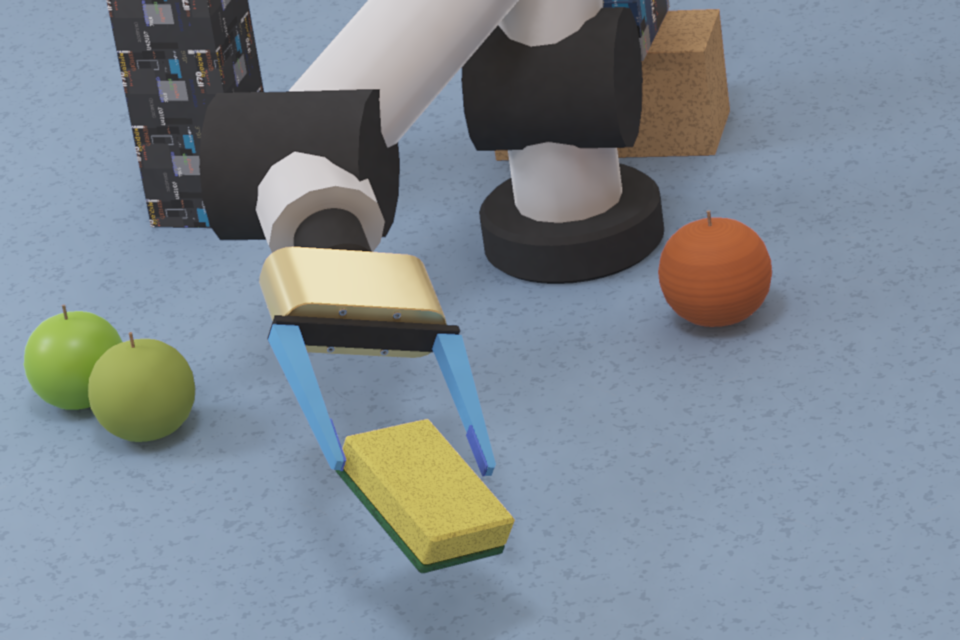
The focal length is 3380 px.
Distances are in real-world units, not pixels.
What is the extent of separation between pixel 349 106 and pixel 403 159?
1.272 feet

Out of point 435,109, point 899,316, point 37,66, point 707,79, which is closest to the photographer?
point 899,316

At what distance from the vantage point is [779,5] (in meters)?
2.62

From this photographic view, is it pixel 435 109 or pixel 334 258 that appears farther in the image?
pixel 435 109

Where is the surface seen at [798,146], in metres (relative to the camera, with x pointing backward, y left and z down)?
(-2.395, -0.226, -0.123)

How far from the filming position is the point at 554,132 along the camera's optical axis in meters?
2.22

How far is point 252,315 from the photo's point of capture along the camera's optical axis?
2275mm

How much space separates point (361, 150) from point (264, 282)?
0.11 meters

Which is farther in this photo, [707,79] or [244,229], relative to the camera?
[707,79]

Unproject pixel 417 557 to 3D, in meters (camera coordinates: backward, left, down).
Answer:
(-1.856, 0.034, 0.130)

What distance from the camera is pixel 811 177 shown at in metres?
2.35

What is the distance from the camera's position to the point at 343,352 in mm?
2002

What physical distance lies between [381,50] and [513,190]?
208 millimetres

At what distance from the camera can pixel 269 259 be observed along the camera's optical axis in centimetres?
200.8

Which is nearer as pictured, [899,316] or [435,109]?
[899,316]

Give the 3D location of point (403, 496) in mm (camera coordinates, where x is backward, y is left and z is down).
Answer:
(-1861, 42, 97)

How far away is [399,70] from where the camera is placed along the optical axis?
2.11 m

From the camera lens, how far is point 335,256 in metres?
2.02

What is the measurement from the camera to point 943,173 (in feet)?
7.64

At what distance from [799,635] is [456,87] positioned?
0.81 meters

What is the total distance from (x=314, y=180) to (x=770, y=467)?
32.5 centimetres

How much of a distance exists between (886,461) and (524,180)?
1.232 feet

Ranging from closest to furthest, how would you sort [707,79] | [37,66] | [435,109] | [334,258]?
1. [334,258]
2. [707,79]
3. [435,109]
4. [37,66]
